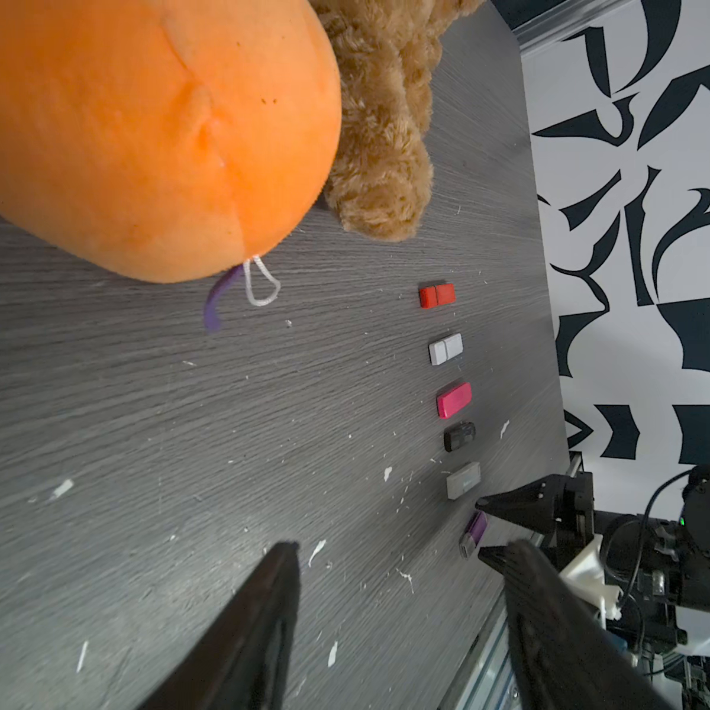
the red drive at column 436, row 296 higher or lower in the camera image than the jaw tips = higher
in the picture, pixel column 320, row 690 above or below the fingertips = below
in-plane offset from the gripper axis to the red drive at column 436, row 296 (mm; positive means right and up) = (38, -40)
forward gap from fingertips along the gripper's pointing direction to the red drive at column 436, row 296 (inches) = 11.0
